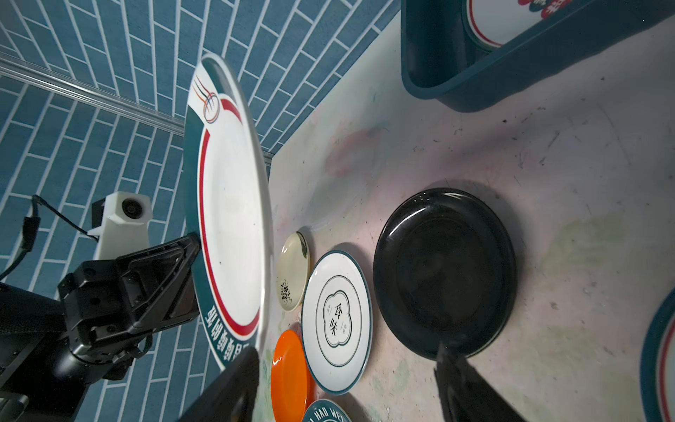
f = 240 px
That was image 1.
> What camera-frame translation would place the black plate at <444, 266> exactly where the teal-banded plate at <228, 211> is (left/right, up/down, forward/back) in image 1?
18.3cm left, 4.7cm up, 5.6cm back.
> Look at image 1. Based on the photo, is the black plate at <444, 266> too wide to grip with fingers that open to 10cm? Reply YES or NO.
YES.
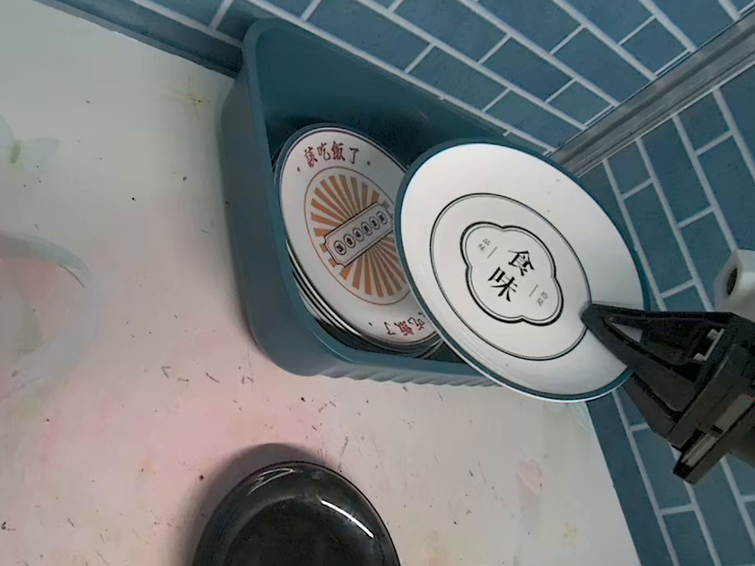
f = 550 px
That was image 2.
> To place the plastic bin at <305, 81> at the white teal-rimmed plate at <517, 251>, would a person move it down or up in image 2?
Down.
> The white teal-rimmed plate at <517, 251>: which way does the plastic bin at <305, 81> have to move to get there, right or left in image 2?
Right.
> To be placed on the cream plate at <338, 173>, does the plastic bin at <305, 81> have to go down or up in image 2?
Down.
